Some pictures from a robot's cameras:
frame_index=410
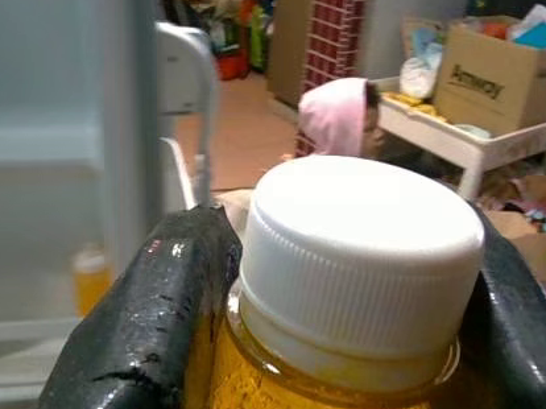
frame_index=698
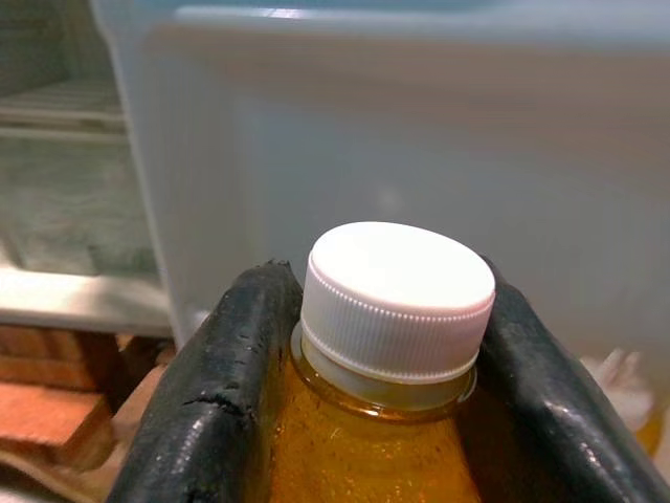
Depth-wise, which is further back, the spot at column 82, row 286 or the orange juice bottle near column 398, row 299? The spot at column 82, row 286.
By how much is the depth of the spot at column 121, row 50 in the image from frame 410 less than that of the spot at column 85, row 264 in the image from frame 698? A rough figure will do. 11 cm.
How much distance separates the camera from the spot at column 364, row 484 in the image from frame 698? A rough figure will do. Around 7 cm.
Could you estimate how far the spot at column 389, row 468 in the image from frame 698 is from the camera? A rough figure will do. Around 7 cm.
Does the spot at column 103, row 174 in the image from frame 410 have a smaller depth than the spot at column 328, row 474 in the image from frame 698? No.
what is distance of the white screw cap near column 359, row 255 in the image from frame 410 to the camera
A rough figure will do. Around 6 cm.
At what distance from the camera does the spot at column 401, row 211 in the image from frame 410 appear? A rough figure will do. Around 7 cm.
